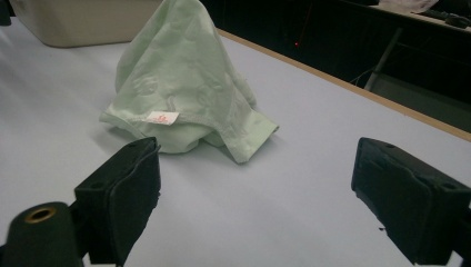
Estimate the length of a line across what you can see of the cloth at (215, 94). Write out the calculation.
True size ≈ 16.7 cm
Endpoints: (126, 48), (277, 127)
Size in the image = sqrt((277 - 126)^2 + (127 - 48)^2) = 170 px
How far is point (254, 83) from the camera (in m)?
0.377
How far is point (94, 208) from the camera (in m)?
0.062
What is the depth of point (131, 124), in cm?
20.1
